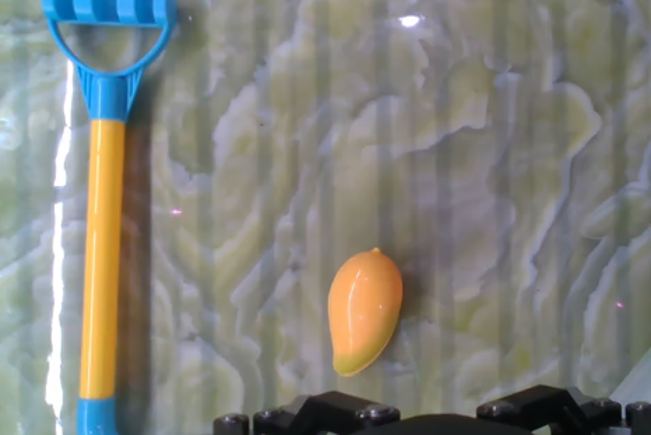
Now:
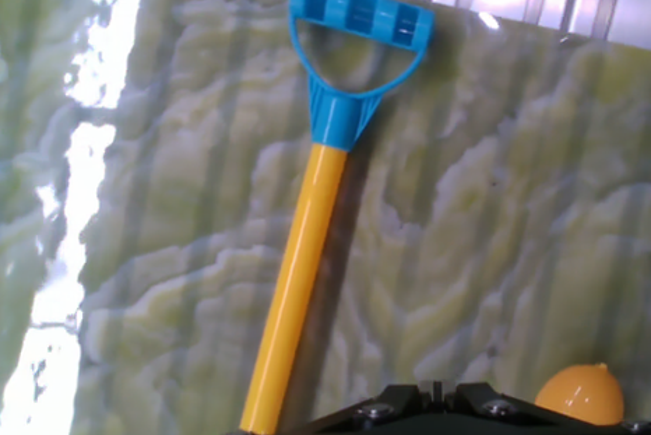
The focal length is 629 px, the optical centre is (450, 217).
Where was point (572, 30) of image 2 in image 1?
out of view
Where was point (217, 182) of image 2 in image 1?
[26, 176]
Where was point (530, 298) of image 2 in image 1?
[315, 214]
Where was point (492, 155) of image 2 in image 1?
[254, 101]
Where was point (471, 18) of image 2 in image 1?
out of view
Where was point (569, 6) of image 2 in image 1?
out of view
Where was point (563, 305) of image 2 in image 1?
[345, 213]
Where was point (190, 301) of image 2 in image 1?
[26, 282]
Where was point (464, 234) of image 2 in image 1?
[246, 172]
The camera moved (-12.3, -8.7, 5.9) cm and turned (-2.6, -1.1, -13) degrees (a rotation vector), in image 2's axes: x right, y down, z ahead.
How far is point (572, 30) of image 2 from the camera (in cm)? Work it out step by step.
Same point in image 1: out of view, so can't triangulate
Estimated depth ≈ 35.6 cm
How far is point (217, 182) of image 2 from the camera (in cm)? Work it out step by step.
Same point in image 1: (26, 176)
Lens distortion: small
With the camera's turn undone = (26, 176) rotated by (2.6, 1.1, 13) degrees = (63, 55)
Shift in x = 63 - 217 = -154 px
Pixels from centre = 63 - 450 = -387 px
Depth = (focal length × move right - pixels from centre × move ahead) / shift = (629 × (-12.3) - (-387) × 5.9) / (-154) = (-7736.7 - (-2283.3)) / (-154) = -5453.4 / (-154) = 35.4 cm
